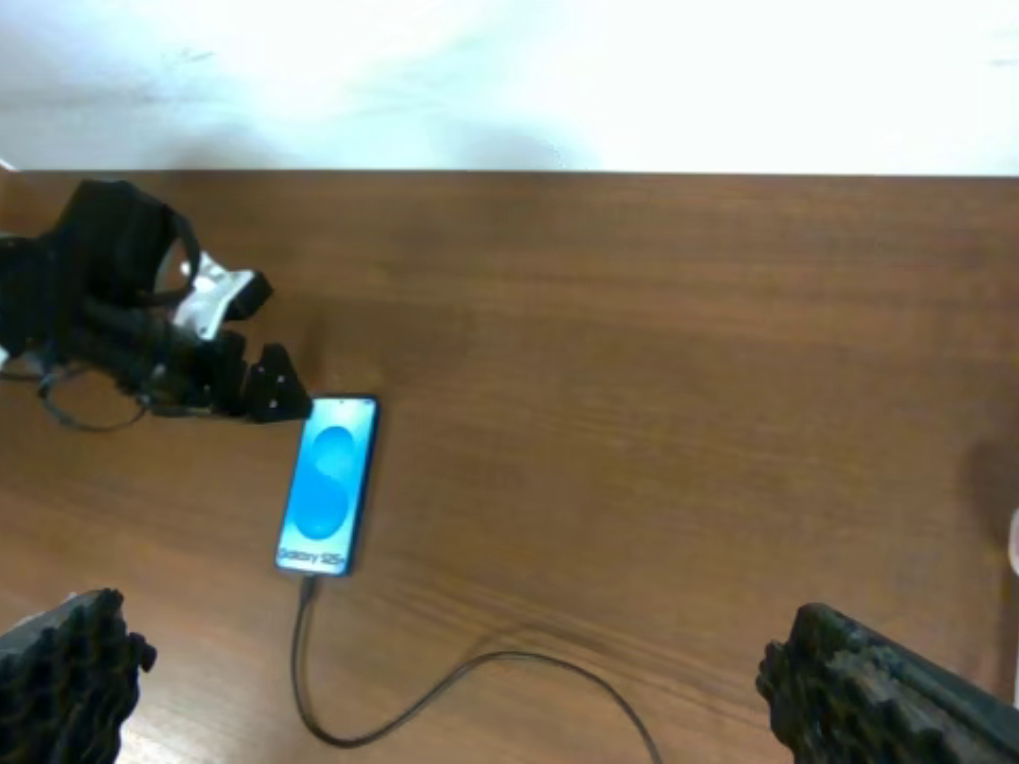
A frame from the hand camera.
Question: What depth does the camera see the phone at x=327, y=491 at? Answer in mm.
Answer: Roughly 608 mm.

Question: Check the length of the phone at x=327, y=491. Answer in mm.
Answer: 157 mm, roughly.

